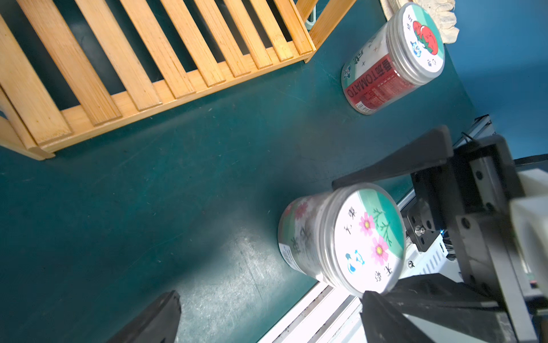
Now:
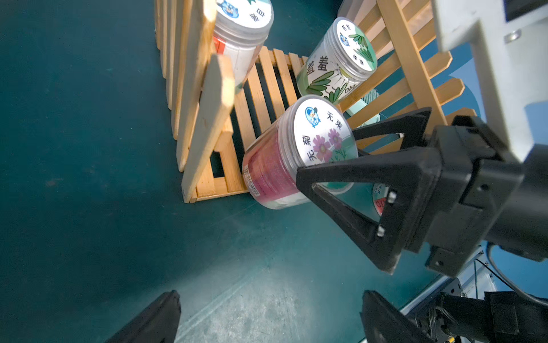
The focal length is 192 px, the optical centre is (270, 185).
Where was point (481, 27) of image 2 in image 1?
moved
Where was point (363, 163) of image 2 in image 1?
moved
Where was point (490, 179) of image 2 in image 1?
moved
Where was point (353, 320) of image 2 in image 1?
hidden
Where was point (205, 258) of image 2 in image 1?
[104, 226]
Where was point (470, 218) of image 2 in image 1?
moved
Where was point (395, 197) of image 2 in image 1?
moved
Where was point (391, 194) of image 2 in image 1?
moved
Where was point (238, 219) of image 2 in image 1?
[140, 164]
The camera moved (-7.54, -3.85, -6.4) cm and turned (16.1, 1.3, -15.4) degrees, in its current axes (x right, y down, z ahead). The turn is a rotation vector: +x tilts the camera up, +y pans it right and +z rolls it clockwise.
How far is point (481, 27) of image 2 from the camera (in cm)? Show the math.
Match in image 1: it moved, so can't triangulate
Depth ≈ 9.0 cm
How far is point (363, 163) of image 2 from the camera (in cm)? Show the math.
Match in image 1: it moved, so can't triangulate
Depth ≈ 10.8 cm
